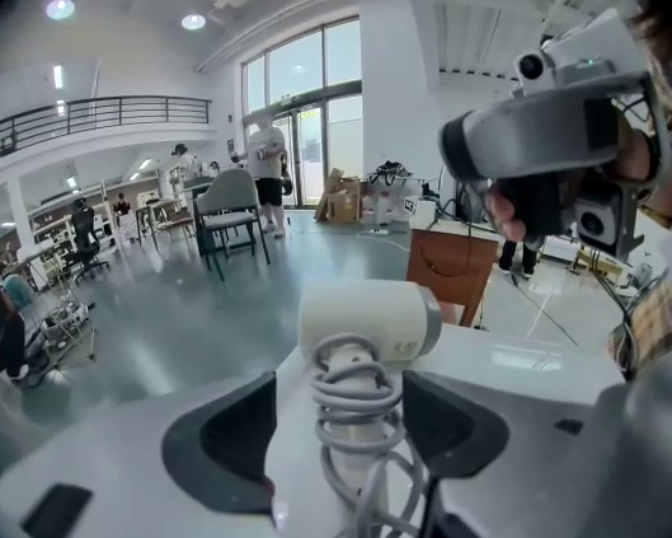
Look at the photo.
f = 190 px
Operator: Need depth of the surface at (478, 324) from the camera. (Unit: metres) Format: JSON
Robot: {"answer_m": 1.08}
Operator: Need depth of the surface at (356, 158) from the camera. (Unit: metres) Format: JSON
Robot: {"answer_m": 3.50}
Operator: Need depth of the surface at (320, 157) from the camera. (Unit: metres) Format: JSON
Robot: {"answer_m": 3.87}
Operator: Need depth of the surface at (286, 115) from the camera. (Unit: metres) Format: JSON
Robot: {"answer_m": 3.81}
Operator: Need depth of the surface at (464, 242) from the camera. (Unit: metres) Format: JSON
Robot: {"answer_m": 0.70}
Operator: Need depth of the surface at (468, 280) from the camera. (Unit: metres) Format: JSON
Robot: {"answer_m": 0.74}
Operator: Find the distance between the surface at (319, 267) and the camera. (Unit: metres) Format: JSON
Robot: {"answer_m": 1.58}
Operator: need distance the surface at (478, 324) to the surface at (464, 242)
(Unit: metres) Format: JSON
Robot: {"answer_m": 0.76}
